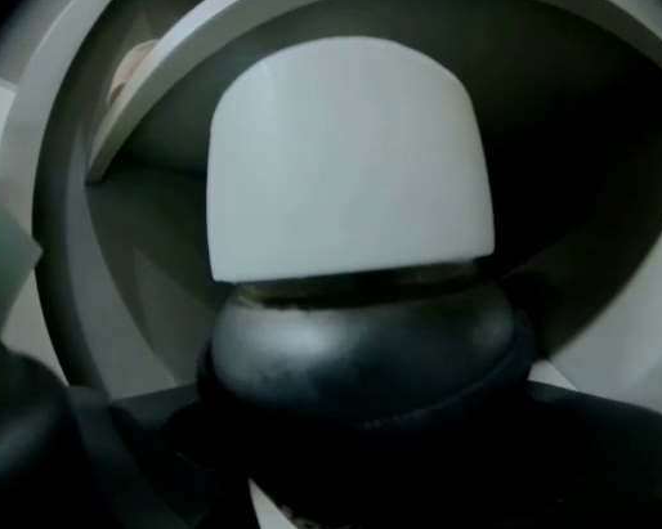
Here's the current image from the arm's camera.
> what is distance of the spot at 339,394 to the camera
Use centimeters. Tell me briefly.
I'd say 6.2 cm.
> depth of the cup @ 347,164
Use centimeters. Tell me briefly.
The cup @ 347,164 sits about 6.5 cm away.
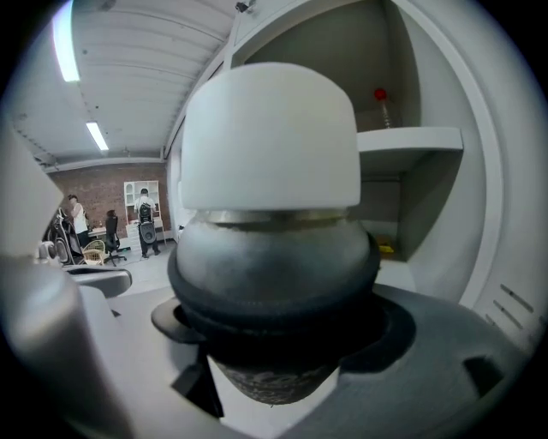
> what is distance of the spot at 177,170 to the camera
Use centimeters. Tell me briefly.
I'd say 280.9 cm.
> depth of the spot at 176,162
Use centimeters. Tell me briefly.
The spot at 176,162 sits about 277.0 cm away.
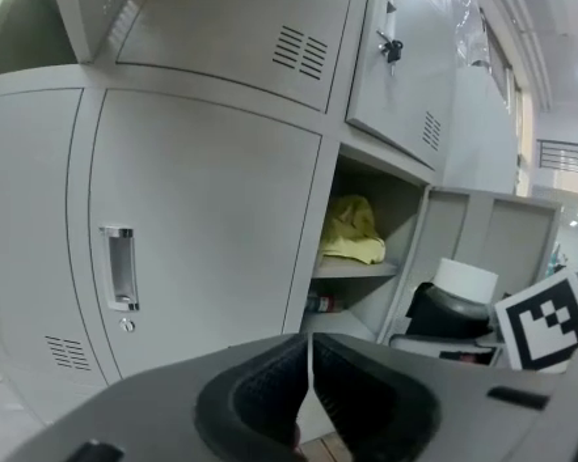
> what is distance of the spot at 358,364 to the camera
Use centimeters. Tell me briefly.
I'd say 6.7 cm.
> depth of the spot at 290,364
Use centimeters. Tell me briefly.
The spot at 290,364 sits about 8.3 cm away.
